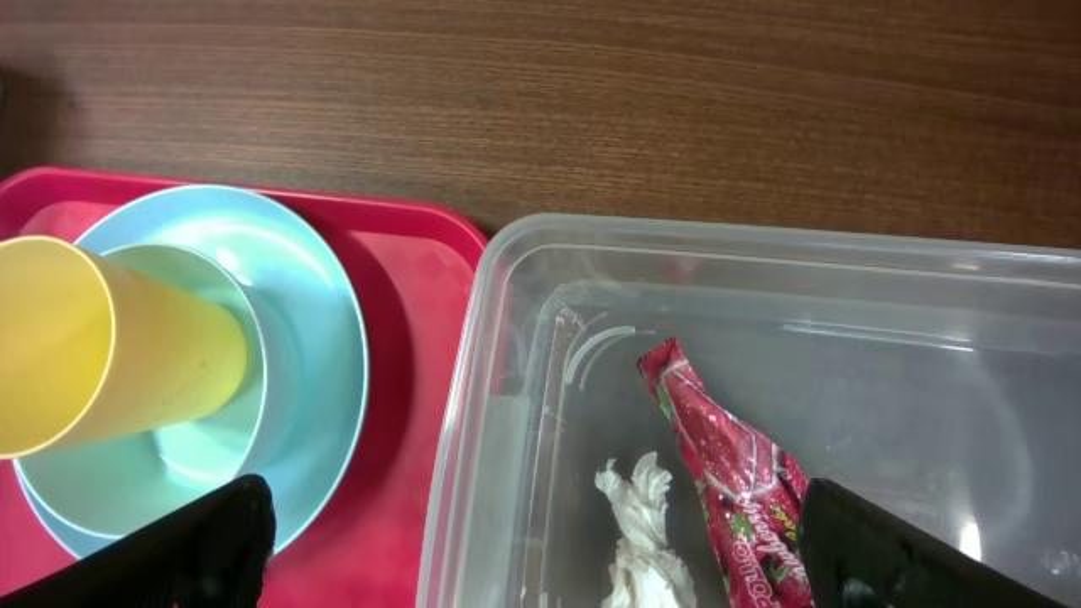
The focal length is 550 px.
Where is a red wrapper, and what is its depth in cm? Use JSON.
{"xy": [745, 472], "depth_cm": 21.3}
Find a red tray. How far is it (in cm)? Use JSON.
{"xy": [407, 245], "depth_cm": 26.5}
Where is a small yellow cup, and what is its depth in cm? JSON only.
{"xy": [122, 352], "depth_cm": 18.0}
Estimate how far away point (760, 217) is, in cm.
24.9
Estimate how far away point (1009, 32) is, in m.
0.246
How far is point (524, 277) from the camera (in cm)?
16.5
